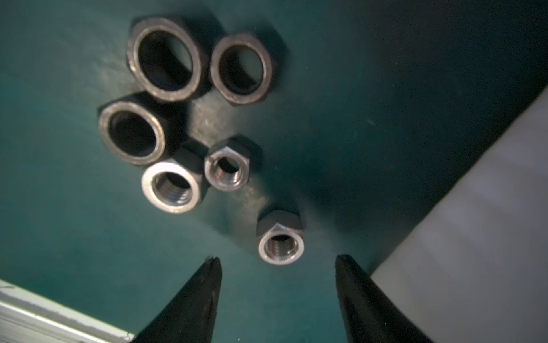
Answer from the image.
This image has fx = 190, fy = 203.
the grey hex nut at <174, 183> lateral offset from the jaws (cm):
4.6 left
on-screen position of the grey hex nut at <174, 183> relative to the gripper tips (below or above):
above
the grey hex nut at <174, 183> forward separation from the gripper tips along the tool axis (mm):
13
